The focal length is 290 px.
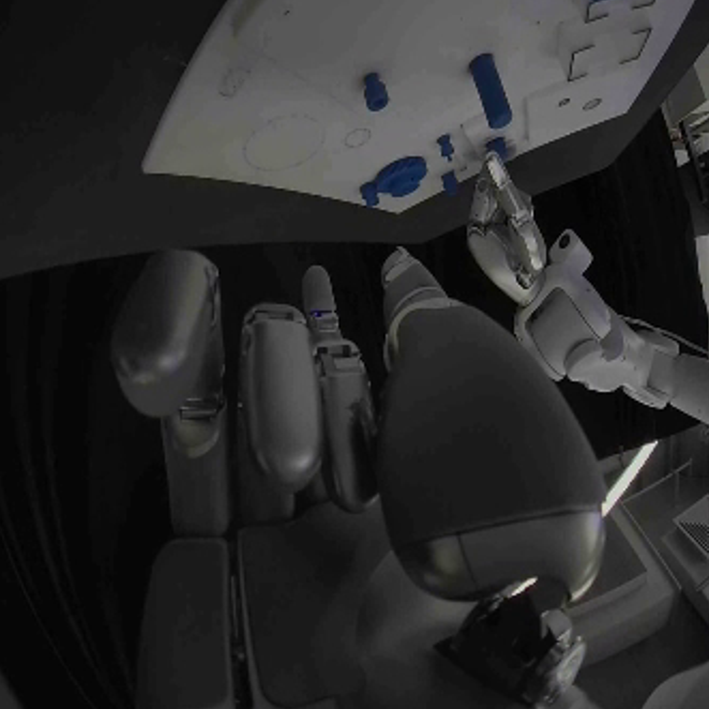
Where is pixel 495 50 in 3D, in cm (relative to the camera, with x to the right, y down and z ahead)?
(8.3, -14.8, 12.0)

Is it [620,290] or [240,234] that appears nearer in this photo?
[240,234]

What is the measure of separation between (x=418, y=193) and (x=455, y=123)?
0.173m

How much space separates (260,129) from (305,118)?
0.032 meters

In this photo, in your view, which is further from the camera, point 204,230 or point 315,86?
point 204,230

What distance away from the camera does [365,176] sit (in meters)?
0.290

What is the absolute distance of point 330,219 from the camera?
39.8 centimetres

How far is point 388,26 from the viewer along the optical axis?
0.100 meters

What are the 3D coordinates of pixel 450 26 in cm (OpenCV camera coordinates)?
(4.7, -13.5, 10.3)

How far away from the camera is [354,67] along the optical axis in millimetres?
122

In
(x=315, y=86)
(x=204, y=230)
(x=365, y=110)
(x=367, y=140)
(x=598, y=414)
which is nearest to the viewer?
(x=315, y=86)

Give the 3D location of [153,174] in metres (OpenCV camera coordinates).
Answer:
(-0.151, -0.101, 0.166)

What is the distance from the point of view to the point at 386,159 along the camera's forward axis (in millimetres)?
265

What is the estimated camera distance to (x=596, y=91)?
167mm

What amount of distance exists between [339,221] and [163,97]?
1.059 ft

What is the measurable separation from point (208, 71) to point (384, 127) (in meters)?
0.149

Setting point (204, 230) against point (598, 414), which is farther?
point (598, 414)

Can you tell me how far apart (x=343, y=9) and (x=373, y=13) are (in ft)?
0.048

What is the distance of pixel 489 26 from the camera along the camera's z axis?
10.3 centimetres

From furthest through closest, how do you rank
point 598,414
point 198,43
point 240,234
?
point 598,414
point 240,234
point 198,43

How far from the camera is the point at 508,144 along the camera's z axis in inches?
10.96

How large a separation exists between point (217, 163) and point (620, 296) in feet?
5.440

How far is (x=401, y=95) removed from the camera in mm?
153
